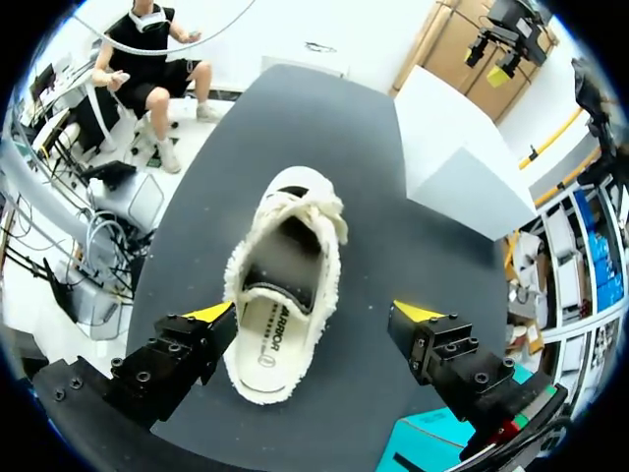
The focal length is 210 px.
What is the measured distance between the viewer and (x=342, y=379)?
200 mm

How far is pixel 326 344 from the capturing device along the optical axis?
21.4cm

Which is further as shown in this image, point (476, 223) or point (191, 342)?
point (476, 223)

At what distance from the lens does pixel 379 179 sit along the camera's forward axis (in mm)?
332

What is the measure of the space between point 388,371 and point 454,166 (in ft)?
0.96

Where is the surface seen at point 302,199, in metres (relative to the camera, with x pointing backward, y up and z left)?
(-0.186, 0.031, 0.011)

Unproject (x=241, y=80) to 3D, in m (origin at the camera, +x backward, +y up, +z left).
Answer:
(-1.219, 1.186, 0.568)

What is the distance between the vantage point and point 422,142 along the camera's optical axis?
1.023ft

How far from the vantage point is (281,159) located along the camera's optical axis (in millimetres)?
302

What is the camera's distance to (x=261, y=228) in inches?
6.28

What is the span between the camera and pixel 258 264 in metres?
0.16

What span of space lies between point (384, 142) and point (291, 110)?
0.20 meters

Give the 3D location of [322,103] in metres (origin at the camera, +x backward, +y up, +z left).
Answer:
(-0.393, 0.283, -0.018)

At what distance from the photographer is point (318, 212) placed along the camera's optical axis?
186 mm

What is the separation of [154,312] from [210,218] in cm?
14.0

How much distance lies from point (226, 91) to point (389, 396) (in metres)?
1.91

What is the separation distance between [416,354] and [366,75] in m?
1.48

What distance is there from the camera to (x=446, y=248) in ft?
1.02

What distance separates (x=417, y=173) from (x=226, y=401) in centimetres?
42.6

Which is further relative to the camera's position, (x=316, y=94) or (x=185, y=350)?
(x=316, y=94)

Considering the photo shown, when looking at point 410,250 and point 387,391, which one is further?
point 410,250

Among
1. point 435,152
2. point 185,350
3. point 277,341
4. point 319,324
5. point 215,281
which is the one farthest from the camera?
point 435,152

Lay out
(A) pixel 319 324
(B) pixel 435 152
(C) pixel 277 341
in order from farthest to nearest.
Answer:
(B) pixel 435 152
(C) pixel 277 341
(A) pixel 319 324
